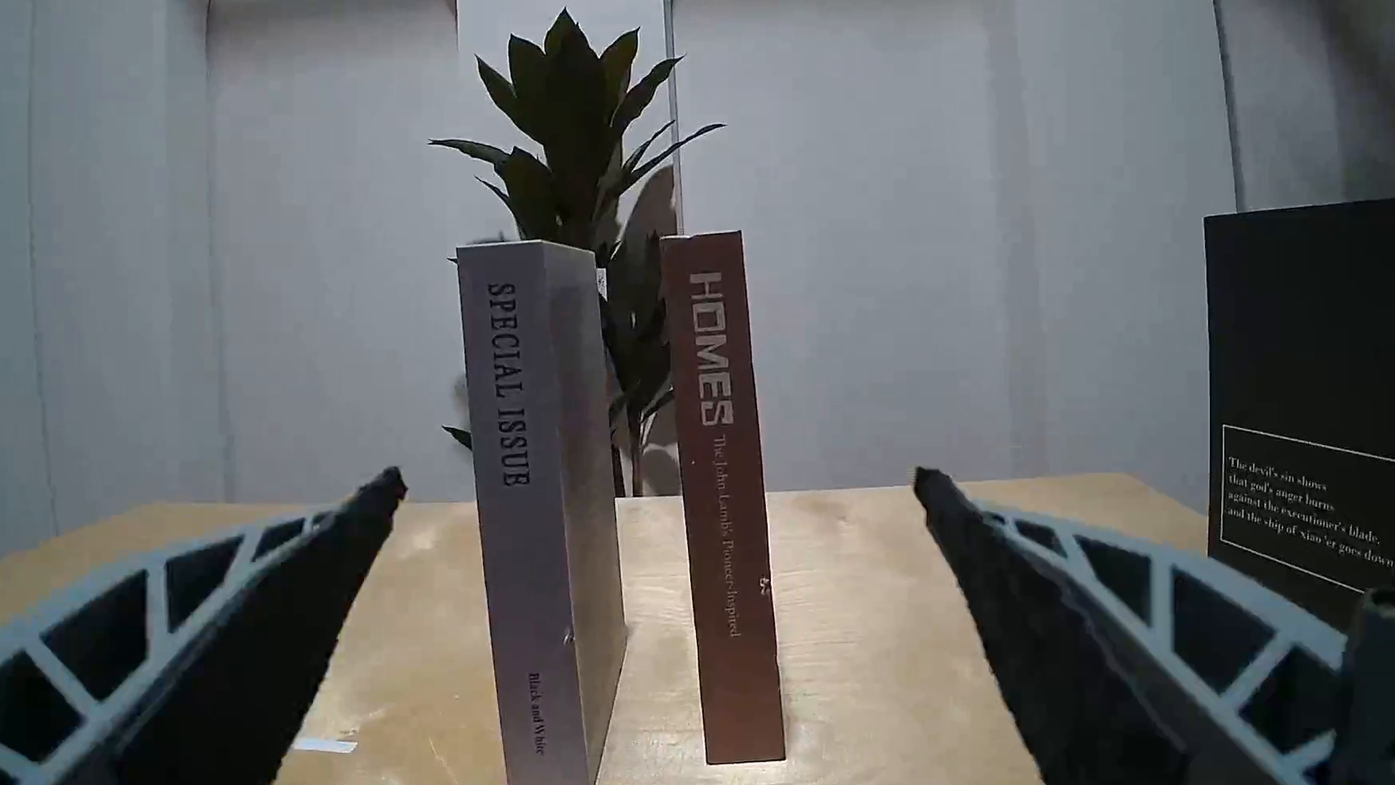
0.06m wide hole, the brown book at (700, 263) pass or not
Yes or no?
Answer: yes
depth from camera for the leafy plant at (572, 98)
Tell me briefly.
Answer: About 1.463m from the camera.
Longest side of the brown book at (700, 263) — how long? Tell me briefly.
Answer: Estimated 0.270m.
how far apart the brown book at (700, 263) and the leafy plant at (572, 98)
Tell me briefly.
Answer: Looks like 1.158m.
